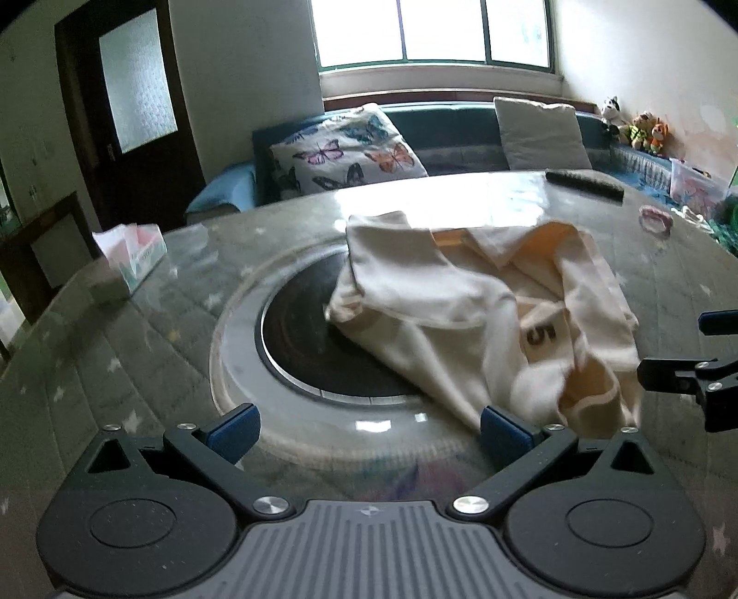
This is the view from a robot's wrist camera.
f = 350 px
1. Can you see the cream garment?
Yes
2. Which is the more distant of the spot at (x=103, y=325) and the spot at (x=248, y=396)?
The spot at (x=103, y=325)
3. Locate the tissue box and estimate the distance from the camera (cm).
(x=134, y=258), 37.8 cm
4. Can the camera see the quilted table right now?
Yes
5. If you measured straight from the dark round hotplate @ (x=305, y=350) to the spot at (x=284, y=197) with a ruler, what would you get?
~137.5 cm
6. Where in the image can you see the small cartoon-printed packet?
Not visible
7. How far does the spot at (x=457, y=312) lie from the point of view of this shot?
~25.0 cm
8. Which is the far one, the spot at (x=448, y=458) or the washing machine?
Can't see any washing machine
